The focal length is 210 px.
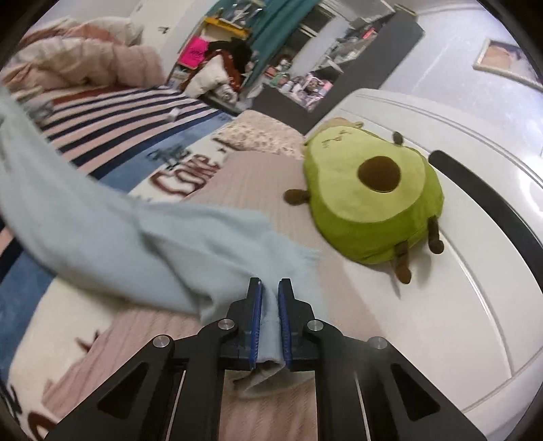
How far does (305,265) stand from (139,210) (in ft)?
0.746

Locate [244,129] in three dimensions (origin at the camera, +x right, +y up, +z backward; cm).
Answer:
(-8.0, 36.3, -68.0)

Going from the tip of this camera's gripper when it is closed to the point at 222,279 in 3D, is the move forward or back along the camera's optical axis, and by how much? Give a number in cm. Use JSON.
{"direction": "forward", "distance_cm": 2.7}

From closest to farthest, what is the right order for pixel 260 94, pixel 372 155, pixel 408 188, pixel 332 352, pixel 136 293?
pixel 332 352
pixel 136 293
pixel 408 188
pixel 372 155
pixel 260 94

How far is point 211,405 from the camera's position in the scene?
41mm

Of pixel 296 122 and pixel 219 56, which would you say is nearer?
pixel 296 122

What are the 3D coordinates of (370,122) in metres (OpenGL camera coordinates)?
(0.429, 0.447, -0.700)

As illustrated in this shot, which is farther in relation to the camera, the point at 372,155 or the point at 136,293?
the point at 372,155

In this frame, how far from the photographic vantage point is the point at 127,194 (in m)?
0.288

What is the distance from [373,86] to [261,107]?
0.765 m

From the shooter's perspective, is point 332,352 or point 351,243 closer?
point 332,352

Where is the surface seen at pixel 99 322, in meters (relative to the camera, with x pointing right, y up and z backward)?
(-0.172, -0.095, -0.148)

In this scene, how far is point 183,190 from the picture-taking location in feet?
1.232

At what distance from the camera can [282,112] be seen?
1.151 m

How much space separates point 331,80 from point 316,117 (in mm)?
812

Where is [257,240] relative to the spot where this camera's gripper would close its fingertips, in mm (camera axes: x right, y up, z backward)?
(-12, 26, -113)

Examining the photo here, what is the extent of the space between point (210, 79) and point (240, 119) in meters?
1.008

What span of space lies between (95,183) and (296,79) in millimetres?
2710

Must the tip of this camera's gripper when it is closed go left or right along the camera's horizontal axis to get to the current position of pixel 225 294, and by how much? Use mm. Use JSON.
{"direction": "left", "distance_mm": 31}

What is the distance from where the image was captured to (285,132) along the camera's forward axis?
3.324 feet

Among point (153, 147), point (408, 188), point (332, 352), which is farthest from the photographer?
point (153, 147)

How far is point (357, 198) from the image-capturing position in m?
0.338

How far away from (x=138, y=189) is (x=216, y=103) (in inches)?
61.97

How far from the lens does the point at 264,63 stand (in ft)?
6.579

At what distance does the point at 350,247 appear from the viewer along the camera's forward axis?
334mm

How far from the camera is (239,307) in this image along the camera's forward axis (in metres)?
0.093

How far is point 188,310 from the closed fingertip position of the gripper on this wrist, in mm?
75
